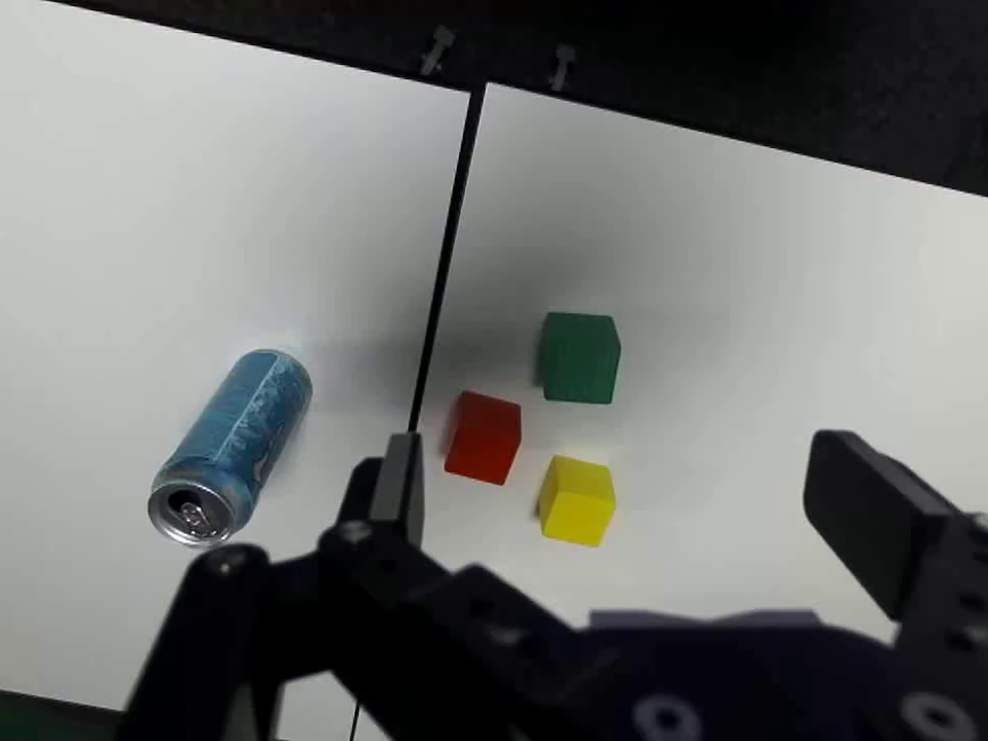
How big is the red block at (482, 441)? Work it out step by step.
Real span: about 6.5 cm
Edges: (474, 477), (494, 397)
Span in the image = sqrt((494 - 474)^2 + (477 - 397)^2) = 82 px
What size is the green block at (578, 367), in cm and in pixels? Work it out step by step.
Real span: about 6.6 cm
Edges: (576, 402), (582, 314)
Span in the image = sqrt((582 - 576)^2 + (402 - 314)^2) = 88 px
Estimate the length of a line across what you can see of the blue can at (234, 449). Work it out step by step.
Real span: about 5.8 cm
Edges: (196, 422), (268, 474)
Span in the image = sqrt((268 - 196)^2 + (474 - 422)^2) = 89 px
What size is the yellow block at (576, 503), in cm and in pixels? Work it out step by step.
Real span: about 6.6 cm
Edges: (568, 540), (586, 462)
Span in the image = sqrt((586 - 568)^2 + (540 - 462)^2) = 80 px
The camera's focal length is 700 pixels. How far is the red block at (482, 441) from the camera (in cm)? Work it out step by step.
Depth = focal length * real span / span in the image = 700 * 6.5 / 82 = 55.5 cm
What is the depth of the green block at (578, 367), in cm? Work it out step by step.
Depth = focal length * real span / span in the image = 700 * 6.6 / 88 = 52.5 cm
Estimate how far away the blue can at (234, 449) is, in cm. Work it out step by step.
Depth = focal length * real span / span in the image = 700 * 5.8 / 89 = 45.6 cm
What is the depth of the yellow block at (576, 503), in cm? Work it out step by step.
Depth = focal length * real span / span in the image = 700 * 6.6 / 80 = 57.8 cm
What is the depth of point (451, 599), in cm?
9.2
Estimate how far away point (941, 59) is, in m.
1.28
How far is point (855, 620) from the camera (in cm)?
67.7
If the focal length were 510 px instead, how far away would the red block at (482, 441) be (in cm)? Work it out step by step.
Depth = focal length * real span / span in the image = 510 * 6.5 / 82 = 40.4 cm
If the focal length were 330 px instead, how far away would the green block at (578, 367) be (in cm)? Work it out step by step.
Depth = focal length * real span / span in the image = 330 * 6.6 / 88 = 24.8 cm
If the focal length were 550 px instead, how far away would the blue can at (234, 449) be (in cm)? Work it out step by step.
Depth = focal length * real span / span in the image = 550 * 5.8 / 89 = 35.8 cm
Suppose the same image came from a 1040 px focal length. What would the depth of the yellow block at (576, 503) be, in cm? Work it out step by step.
Depth = focal length * real span / span in the image = 1040 * 6.6 / 80 = 85.8 cm
